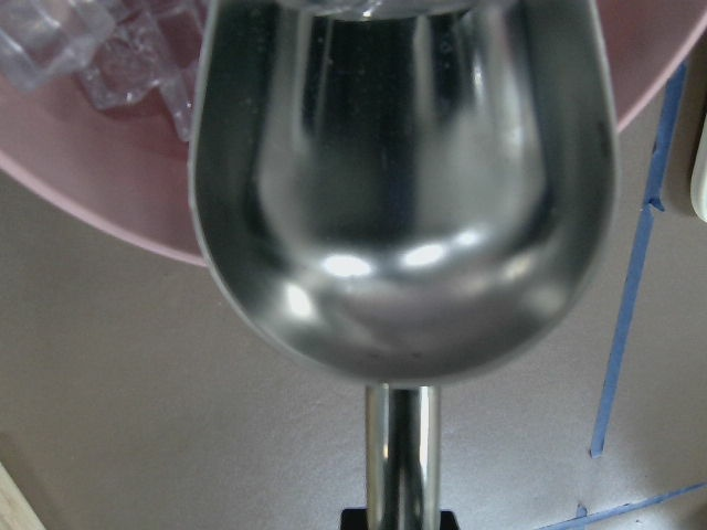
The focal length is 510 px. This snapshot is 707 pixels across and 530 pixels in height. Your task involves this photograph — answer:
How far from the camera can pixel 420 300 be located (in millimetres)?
117

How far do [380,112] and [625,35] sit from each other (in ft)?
0.264

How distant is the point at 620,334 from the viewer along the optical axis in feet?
1.047

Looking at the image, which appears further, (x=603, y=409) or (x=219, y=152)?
(x=603, y=409)

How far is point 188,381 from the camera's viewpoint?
25.9 centimetres

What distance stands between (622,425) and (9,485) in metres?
0.377

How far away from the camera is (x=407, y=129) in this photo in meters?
0.121

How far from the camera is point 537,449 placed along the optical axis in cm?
34.9

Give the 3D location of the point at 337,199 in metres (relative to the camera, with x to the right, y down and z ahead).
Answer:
(-0.004, -0.015, 0.117)

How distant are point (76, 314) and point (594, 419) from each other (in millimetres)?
324

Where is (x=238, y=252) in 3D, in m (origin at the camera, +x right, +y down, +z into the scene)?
(-0.027, -0.003, 0.119)

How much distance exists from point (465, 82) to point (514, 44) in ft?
0.043

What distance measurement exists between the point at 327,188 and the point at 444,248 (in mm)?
31

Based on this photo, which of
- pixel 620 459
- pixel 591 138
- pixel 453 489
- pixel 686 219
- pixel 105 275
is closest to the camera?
pixel 591 138

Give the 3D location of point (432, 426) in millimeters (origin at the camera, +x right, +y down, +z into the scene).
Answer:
(18, 38, 117)

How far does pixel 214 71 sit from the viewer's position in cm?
11.9

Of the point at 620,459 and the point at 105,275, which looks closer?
the point at 105,275

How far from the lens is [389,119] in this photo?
11.9cm

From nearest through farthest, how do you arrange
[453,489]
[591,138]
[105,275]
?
[591,138], [105,275], [453,489]

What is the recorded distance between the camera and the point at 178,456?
0.278m

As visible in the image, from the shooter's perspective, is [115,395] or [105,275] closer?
[105,275]

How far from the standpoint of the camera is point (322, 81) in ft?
0.392

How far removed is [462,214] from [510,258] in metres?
0.016
